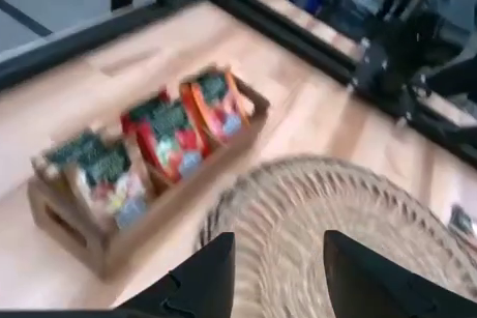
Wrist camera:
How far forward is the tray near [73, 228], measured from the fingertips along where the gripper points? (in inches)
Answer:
5 inches
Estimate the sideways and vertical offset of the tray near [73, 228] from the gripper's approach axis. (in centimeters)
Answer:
left by 14 centimeters and down by 5 centimeters
